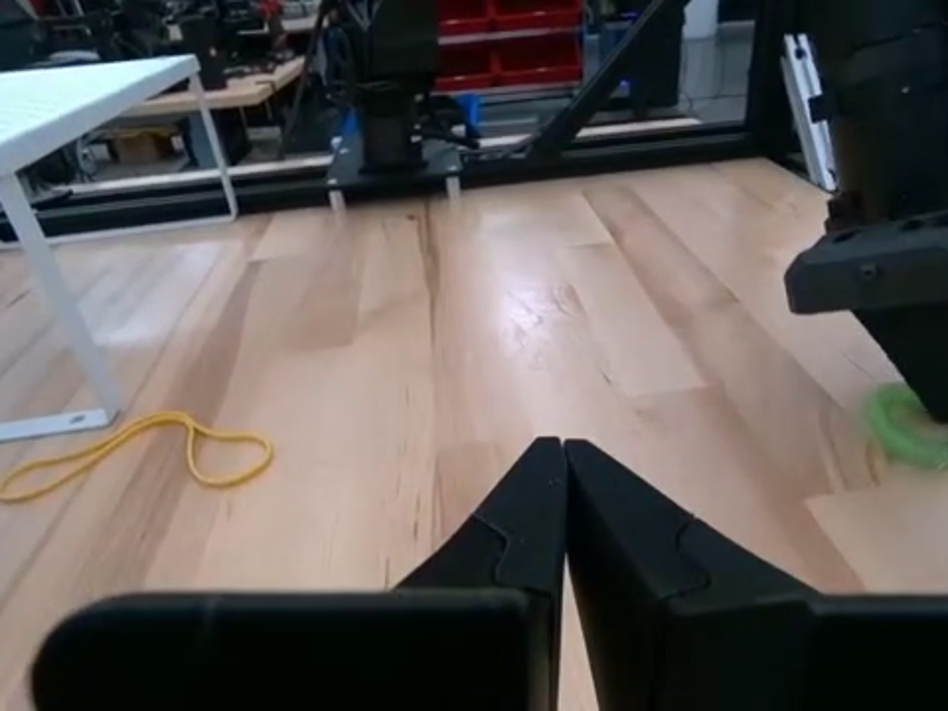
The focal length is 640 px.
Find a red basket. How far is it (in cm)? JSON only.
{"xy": [538, 60], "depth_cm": 339.0}
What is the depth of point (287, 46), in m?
2.244
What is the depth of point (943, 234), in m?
0.202
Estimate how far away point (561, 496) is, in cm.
8.2
